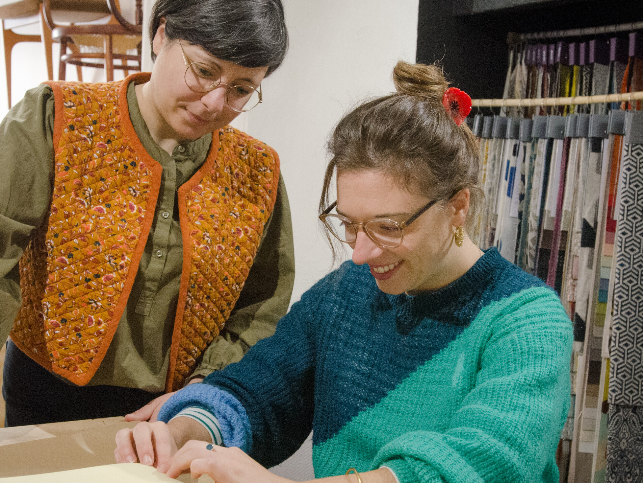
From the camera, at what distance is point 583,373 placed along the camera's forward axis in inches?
72.2

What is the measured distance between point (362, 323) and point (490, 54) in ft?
4.49

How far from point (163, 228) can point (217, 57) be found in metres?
0.32

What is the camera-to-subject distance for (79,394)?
52.2 inches

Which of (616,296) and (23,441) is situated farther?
(616,296)

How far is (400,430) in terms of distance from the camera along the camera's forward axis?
108cm

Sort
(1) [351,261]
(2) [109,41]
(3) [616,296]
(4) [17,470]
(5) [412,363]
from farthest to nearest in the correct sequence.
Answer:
(2) [109,41]
(3) [616,296]
(1) [351,261]
(5) [412,363]
(4) [17,470]

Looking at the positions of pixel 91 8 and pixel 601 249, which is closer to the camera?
pixel 601 249

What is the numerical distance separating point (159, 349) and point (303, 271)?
1156 millimetres

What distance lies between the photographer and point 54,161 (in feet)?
3.95

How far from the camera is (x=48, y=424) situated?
1.18 metres

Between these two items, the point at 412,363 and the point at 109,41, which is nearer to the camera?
the point at 412,363

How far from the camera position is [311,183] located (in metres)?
2.44

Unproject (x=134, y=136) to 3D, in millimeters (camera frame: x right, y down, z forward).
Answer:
(-334, -187, 1290)

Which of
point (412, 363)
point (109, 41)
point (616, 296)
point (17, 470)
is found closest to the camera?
point (17, 470)

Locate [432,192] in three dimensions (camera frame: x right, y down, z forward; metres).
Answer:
(0.16, -0.07, 1.07)

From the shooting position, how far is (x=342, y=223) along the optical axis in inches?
43.3

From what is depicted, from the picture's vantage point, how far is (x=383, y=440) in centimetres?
108

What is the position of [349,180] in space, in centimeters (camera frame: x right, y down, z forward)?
(4, -9, 108)

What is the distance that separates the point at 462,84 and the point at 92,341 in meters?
1.46

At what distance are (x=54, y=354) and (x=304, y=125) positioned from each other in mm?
1413

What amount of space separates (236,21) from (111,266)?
465mm

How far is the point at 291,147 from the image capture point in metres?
2.50
